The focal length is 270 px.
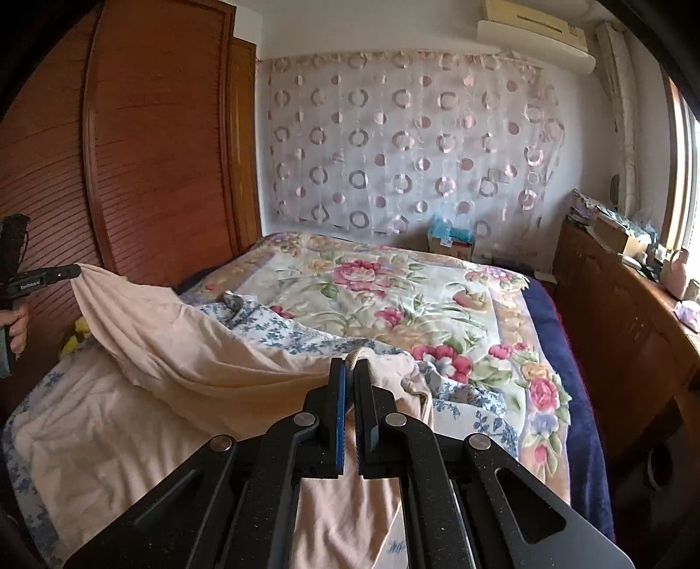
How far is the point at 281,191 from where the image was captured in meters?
2.092

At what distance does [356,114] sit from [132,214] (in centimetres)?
157.8

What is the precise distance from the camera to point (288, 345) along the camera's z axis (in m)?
0.700

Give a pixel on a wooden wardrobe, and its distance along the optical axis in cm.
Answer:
(153,153), 70.4 cm

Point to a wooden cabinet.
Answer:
(621, 315)

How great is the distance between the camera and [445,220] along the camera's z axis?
1797 mm

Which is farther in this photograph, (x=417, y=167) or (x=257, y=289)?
(x=417, y=167)

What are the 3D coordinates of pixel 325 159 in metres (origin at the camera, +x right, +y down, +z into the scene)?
(-0.172, -1.038, 1.845)

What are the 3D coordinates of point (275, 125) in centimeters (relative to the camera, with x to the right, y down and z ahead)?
(-58.8, -138.4, 180.9)

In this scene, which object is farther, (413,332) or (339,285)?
(339,285)

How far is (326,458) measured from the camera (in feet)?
0.221

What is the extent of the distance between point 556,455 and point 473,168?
5.692 feet

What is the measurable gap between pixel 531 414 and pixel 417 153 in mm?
1698

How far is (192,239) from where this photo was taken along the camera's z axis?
3.364 ft

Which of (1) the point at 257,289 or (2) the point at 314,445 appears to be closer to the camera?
(2) the point at 314,445

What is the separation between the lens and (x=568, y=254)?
1.390 m

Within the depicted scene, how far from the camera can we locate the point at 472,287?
105.2cm

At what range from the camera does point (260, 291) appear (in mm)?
988

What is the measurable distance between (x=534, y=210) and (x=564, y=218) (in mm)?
267

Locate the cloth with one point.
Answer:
(184, 350)
